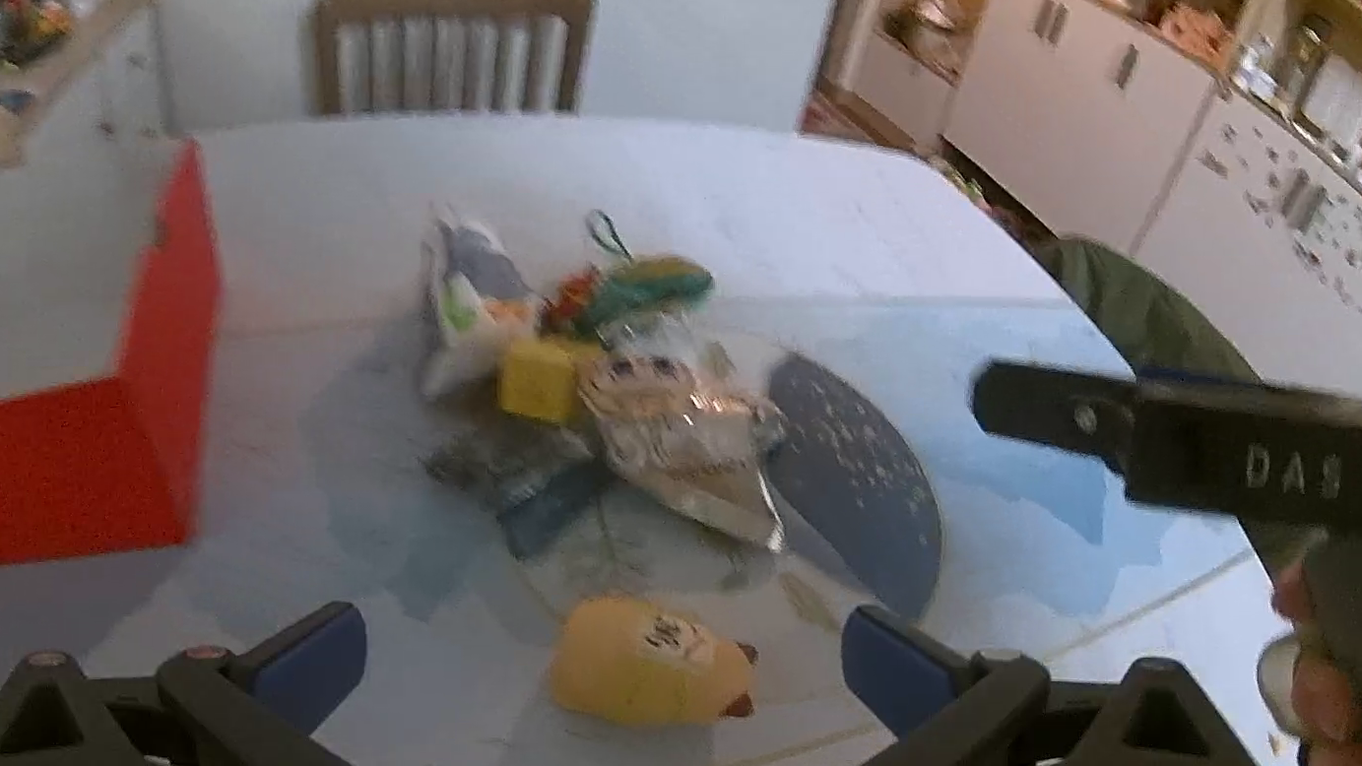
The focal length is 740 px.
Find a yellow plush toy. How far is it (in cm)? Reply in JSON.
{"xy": [647, 664], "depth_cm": 25.3}
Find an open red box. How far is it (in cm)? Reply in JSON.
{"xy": [25, 399], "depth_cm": 21.0}
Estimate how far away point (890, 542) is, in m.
0.368
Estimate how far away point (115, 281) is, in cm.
39.1
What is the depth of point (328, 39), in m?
0.965
